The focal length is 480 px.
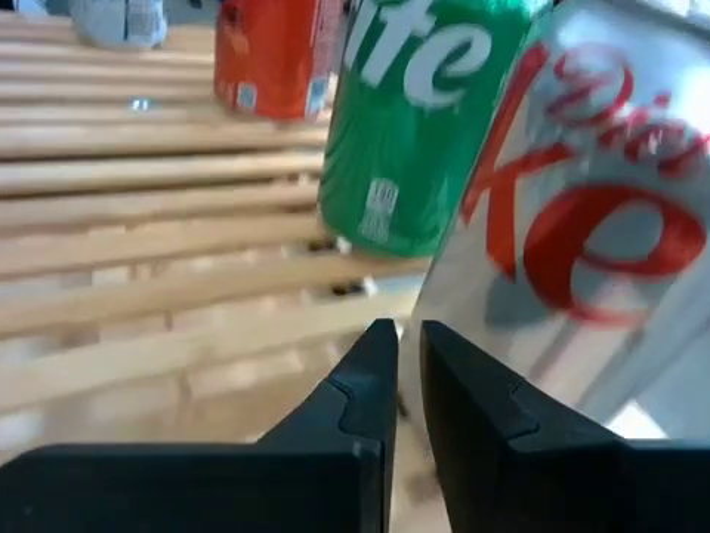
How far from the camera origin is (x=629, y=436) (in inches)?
6.39

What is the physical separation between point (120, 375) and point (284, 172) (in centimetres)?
13.5

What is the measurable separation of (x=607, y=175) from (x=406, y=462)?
0.098 m

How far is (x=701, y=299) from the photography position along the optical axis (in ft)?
0.282

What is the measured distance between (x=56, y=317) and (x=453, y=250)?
126 millimetres

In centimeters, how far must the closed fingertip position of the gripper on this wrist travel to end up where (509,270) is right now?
2.6

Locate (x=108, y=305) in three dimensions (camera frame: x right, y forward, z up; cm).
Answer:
(-8.1, 16.2, -1.3)

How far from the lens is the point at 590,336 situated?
96 millimetres

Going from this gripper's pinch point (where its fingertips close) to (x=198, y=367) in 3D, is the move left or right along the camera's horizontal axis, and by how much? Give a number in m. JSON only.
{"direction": "left", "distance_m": 0.064}

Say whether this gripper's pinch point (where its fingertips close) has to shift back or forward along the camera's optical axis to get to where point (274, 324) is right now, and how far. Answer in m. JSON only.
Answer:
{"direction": "forward", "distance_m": 0.061}

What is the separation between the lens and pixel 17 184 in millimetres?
201

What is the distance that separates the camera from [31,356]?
147 millimetres

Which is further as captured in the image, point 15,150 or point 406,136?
point 15,150

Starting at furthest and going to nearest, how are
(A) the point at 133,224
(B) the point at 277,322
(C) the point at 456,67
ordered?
(A) the point at 133,224
(B) the point at 277,322
(C) the point at 456,67

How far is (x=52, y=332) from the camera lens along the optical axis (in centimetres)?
15.4

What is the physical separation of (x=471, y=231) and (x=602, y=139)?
3.4 cm

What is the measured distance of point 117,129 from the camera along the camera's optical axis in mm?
247

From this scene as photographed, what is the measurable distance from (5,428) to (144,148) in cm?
15.0

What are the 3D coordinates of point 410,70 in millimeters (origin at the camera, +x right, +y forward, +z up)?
(18, 150, 62)

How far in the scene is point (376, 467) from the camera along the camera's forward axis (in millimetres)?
55

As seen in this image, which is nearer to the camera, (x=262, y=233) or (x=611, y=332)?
(x=611, y=332)

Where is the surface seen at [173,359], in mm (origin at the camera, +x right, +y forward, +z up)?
(-56, 151, -29)

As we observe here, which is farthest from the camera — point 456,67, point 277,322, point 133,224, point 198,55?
point 198,55

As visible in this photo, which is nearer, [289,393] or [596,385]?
[596,385]

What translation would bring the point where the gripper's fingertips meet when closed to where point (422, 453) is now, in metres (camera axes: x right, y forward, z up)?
(0.005, 0.034, -0.038)

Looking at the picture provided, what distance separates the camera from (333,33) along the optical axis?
10.13 inches

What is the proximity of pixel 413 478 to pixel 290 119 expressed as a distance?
20.5 cm
